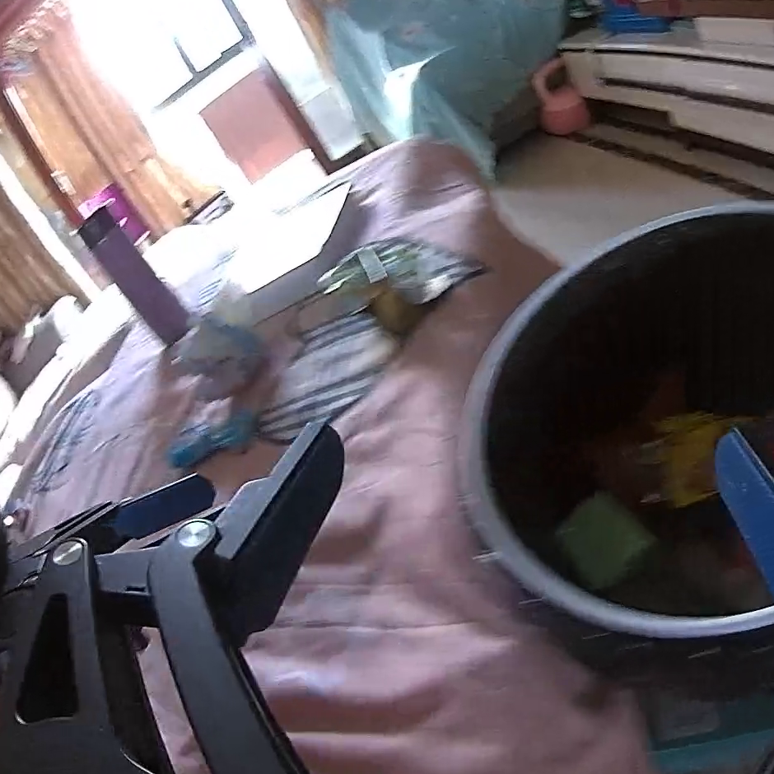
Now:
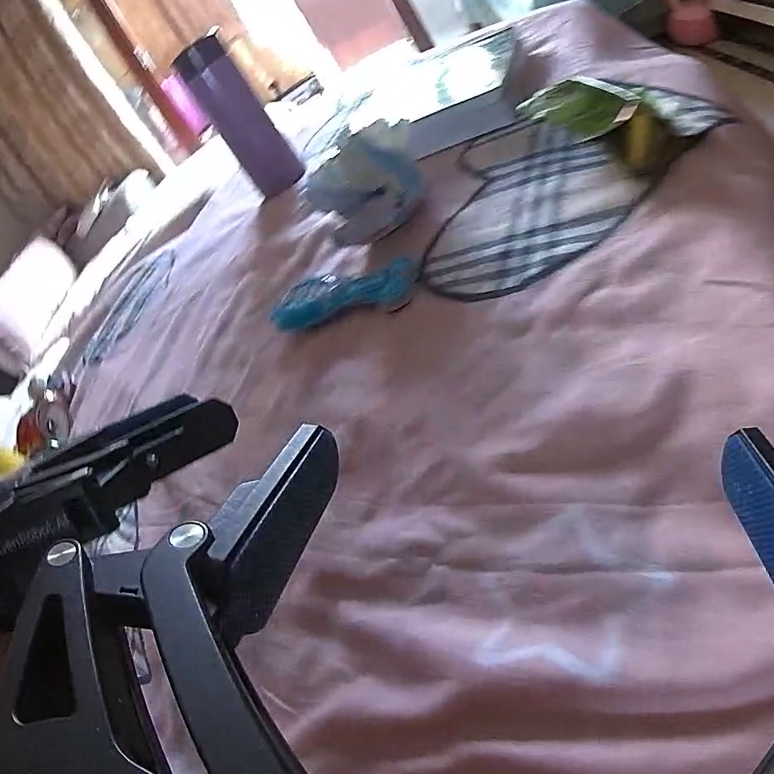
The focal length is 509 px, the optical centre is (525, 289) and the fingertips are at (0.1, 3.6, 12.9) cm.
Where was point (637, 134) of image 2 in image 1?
[386, 307]
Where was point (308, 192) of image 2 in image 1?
[180, 360]
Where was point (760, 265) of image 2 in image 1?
[444, 414]
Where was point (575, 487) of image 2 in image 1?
[327, 574]
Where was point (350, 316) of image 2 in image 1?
[214, 457]
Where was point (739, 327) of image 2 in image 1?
[417, 465]
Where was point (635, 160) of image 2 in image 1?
[391, 325]
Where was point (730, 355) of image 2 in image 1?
[410, 486]
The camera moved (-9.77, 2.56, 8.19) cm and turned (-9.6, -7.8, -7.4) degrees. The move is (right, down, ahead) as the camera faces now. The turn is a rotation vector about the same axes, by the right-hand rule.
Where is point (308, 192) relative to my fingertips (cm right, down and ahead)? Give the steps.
Match in image 1: (180, 360)
Lens distortion: too large to triangulate
Depth by eye: about 30.0 cm
Right of the camera: about -13.9 cm
Down from the camera: about -6.2 cm
Offset = (right, down, depth) - fingertips = (-13.9, -6.2, 30.0) - (0.1, 3.6, 12.9) = (-14.0, -9.8, 17.1) cm
Between the fingers? no
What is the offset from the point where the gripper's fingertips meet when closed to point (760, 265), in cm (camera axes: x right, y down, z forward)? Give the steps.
Match in image 1: (444, 414)
Lens distortion: too large to triangulate
Depth by eye: about 17.4 cm
Right of the camera: about 8.7 cm
Down from the camera: about -0.9 cm
Offset = (right, down, depth) - fingertips = (8.7, -0.9, 17.4) - (0.1, 3.6, 12.9) = (8.6, -4.5, 4.5) cm
Between the fingers? no
